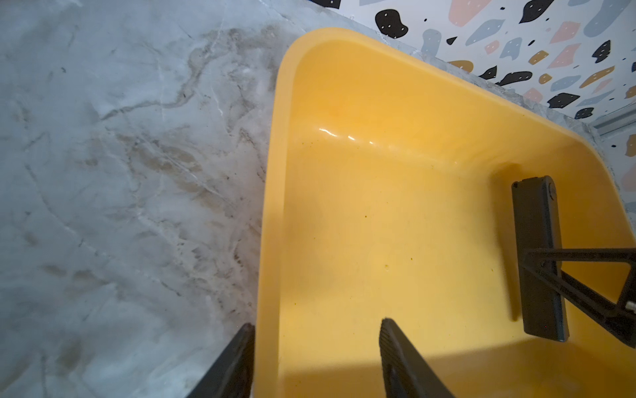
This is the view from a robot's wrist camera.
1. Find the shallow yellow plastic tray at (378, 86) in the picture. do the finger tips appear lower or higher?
lower
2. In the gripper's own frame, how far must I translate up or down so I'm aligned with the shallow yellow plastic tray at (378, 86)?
up: 8.8 cm
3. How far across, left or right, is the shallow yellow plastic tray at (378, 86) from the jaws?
right: 4.3 cm
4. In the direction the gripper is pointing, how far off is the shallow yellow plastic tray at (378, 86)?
about 10.4 cm
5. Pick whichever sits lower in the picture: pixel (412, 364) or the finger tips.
pixel (412, 364)
